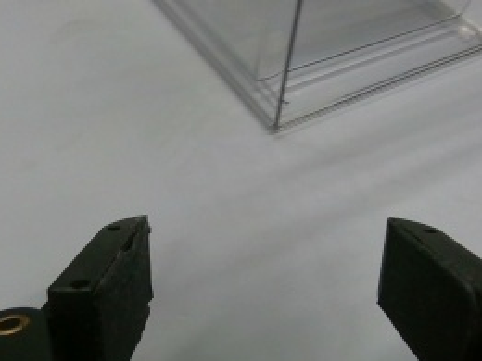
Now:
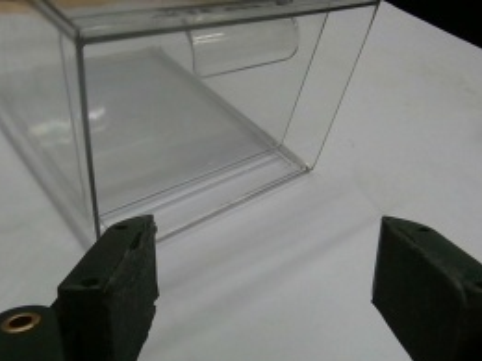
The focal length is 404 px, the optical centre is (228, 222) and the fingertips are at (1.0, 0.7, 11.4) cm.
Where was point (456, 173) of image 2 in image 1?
out of view
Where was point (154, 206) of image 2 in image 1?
[314, 77]
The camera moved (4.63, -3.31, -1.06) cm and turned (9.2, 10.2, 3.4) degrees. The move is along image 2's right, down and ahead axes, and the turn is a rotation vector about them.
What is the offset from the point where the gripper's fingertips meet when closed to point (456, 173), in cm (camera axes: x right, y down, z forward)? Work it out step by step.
Match in image 1: out of view, so can't triangulate
Estimated depth: about 30.8 cm
Right of the camera: about 17.6 cm
Down from the camera: about -3.8 cm
From the fingertips = (right, down, depth) - fingertips = (17.6, -3.8, 30.8) - (1.0, 0.7, 11.4) = (16.6, -4.5, 19.4) cm
Between the fingers? no
